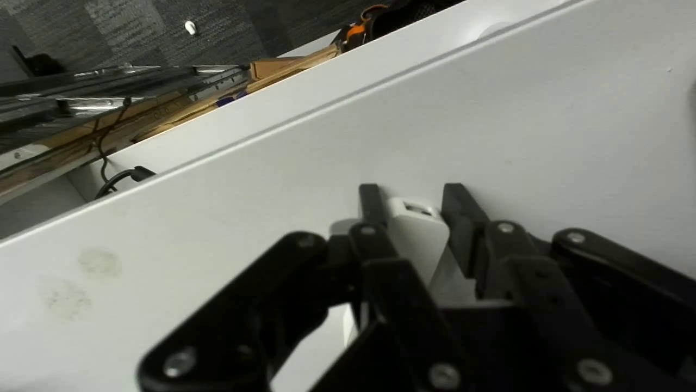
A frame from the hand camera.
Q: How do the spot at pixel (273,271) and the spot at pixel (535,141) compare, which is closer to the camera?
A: the spot at pixel (273,271)
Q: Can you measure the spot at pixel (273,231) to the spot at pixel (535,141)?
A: 119 mm
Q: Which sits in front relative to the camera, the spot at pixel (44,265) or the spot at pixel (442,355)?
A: the spot at pixel (442,355)
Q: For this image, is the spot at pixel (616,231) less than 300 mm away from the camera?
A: yes
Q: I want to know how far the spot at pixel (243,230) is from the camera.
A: 180 mm
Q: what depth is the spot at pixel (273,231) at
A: 180 mm
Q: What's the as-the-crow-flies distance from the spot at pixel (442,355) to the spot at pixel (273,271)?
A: 51 mm
